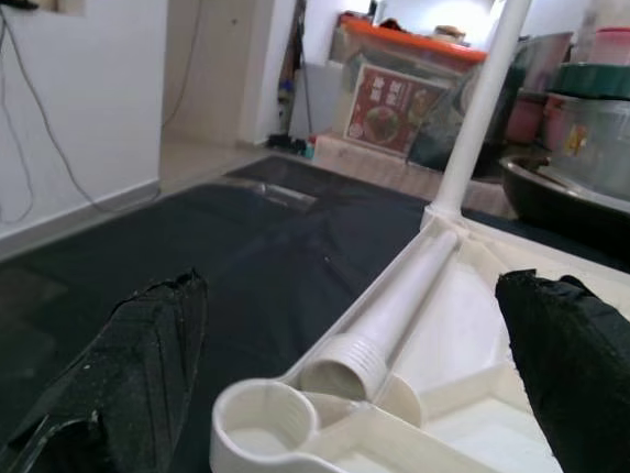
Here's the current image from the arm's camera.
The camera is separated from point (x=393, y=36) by one hundred three centimetres.
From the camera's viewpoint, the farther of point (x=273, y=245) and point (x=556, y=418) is point (x=273, y=245).
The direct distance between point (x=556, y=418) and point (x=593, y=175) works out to seventy-four centimetres.
